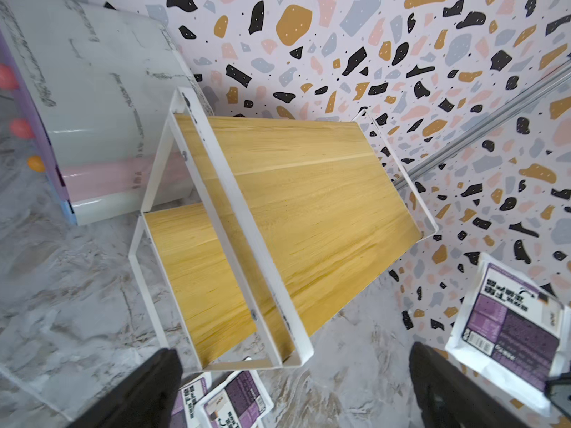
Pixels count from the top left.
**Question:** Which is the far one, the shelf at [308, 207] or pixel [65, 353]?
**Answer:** Pixel [65, 353]

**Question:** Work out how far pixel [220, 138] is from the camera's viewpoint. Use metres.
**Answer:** About 0.216 metres

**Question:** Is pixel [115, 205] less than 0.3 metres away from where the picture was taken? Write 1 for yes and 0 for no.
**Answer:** 0

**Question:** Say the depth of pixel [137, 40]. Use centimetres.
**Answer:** About 35.3 centimetres

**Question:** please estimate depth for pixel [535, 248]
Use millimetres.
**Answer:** About 572 millimetres

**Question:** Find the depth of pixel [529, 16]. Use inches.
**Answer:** About 18.3 inches

